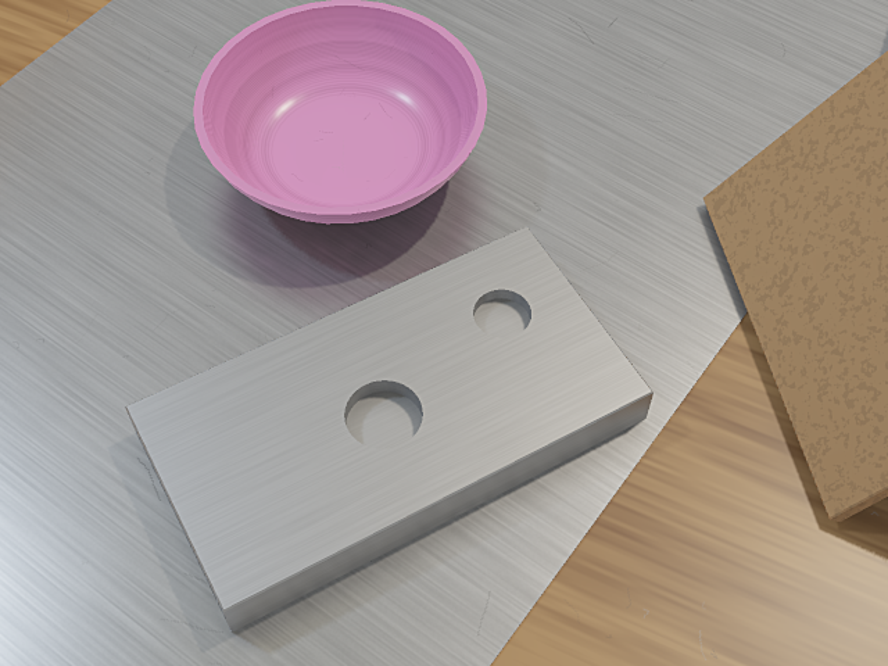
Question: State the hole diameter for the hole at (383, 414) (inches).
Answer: 0.9

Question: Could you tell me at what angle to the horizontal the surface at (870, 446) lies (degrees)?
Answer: 51

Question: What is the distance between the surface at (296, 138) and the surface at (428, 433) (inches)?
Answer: 5.3

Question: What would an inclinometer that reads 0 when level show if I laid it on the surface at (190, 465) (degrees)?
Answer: 0

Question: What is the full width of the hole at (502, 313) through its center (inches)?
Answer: 0.7

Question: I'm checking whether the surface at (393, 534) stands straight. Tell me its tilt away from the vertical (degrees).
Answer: 0

